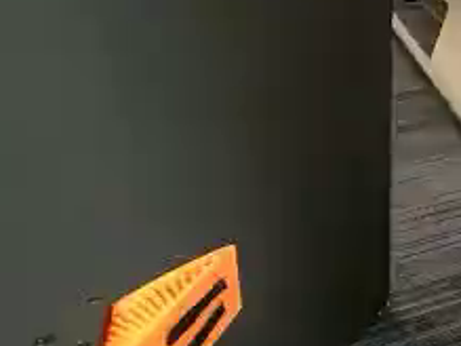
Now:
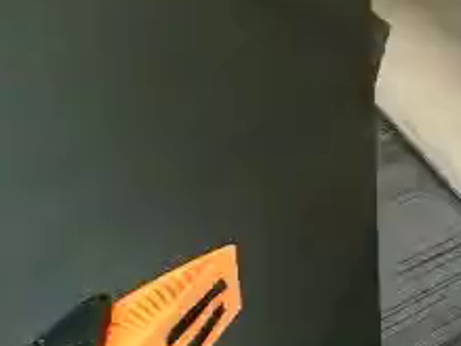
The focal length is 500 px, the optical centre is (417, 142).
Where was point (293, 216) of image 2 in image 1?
[318, 91]
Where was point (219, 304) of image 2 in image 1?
on the gripper
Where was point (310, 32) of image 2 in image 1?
out of view
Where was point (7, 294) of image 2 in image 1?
[130, 63]
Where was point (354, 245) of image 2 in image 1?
[369, 141]
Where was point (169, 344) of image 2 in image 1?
on the gripper
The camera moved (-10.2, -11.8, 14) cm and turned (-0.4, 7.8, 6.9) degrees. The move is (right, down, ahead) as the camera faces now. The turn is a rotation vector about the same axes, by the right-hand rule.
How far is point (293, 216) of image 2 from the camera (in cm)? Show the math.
In image 1: (318, 91)
Lens distortion: small
Without the rotation = (318, 91) rotated by (0.4, -7.8, -6.9) degrees = (239, 102)
Shift in y = 102 − 216 = -114 px
Pixels from centre = 102 − 142 = -40 px
Depth = (focal length × move down − pixels from centre × move ahead) / shift = (500 × (-11.8) − (-40) × 14) / (-114) = (-5900 − (-560)) / (-114) = -5340 / (-114) = 46.8 cm
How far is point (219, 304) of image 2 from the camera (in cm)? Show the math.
In image 1: it moves with the camera, so can't triangulate
Depth by eye ≈ 17.9 cm
